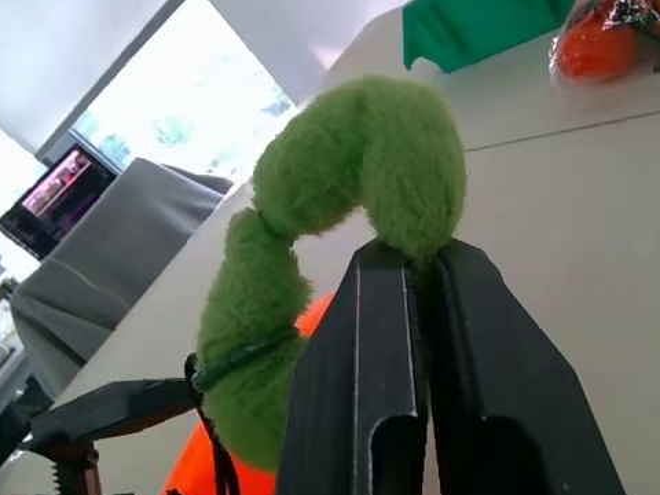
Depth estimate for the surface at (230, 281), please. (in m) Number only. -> 0.112
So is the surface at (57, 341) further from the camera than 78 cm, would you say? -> Yes.
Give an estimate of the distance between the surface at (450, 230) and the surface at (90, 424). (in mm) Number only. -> 148
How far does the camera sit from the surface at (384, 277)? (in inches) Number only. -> 3.1
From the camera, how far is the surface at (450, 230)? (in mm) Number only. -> 88
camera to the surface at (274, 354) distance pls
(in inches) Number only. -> 4.2
